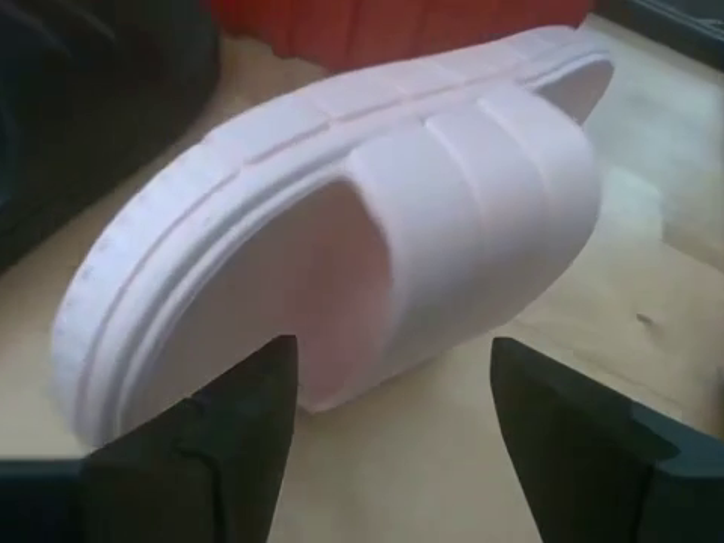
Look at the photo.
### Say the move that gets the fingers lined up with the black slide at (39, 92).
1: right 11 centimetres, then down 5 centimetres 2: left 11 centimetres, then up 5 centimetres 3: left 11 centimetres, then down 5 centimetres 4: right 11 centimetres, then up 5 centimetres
2

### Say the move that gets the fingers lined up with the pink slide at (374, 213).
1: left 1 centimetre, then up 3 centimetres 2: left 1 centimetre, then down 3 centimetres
1

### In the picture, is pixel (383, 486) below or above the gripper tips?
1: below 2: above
1

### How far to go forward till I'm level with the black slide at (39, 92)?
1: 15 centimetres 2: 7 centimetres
2

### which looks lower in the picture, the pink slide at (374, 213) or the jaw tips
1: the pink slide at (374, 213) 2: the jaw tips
2

